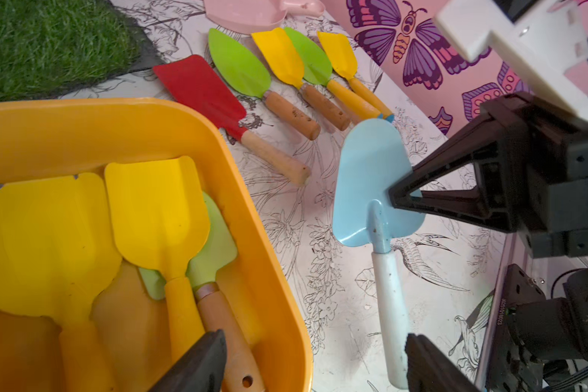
Question: In a 180-degree rotated copy of this photo, is the gripper to the right of the green blade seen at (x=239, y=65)?
Answer: no

Question: In a left-to-right mirrored copy of this picture, which half holds the part of the shallow yellow plastic storage box seen at (x=28, y=139): left or right?
Answer: right

Question: Tap the blue shovel on its side farthest from the green blade. Does it scoot right or left as the camera sees it?
Answer: left

Question: Picture this frame reflected across its horizontal center line. On which side of the blue shovel, right or left, does the wooden handle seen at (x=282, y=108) land?
Answer: left

Question: When handing tools across in bottom-to-top image order, which of the blue shovel or the green blade passes over first?
Answer: the blue shovel

Question: Which of the wooden handle or the blue shovel would a ball rolled straight from the camera at constant speed take longer to hit, if aimed at each in turn?
Answer: the wooden handle

